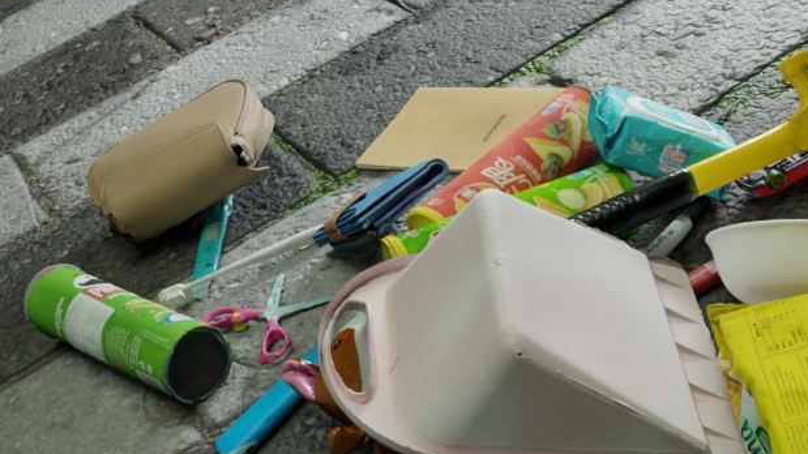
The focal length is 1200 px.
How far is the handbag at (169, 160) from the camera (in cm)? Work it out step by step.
Edge pixels: (101, 211), (271, 112)
True size parallel to the image plane ≈ 20.9 cm
Size in the image = √((271 - 101)² + (211 - 112)²) = 197 px
Depth = focal length × true size / size in the image = 1200 × 20.9 / 197 = 127.3 cm
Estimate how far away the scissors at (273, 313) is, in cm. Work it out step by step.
Edge pixels: (320, 297), (265, 364)
True size parallel to the image plane ≈ 8.0 cm
Size in the image = √((320 - 265)² + (364 - 297)²) = 87 px
Depth = focal length × true size / size in the image = 1200 × 8.0 / 87 = 110.3 cm
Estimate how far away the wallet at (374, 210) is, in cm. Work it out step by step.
Edge pixels: (316, 243), (447, 165)
True size parallel to the image plane ≈ 14.3 cm
Size in the image = √((447 - 316)² + (243 - 165)²) = 152 px
Depth = focal length × true size / size in the image = 1200 × 14.3 / 152 = 112.9 cm
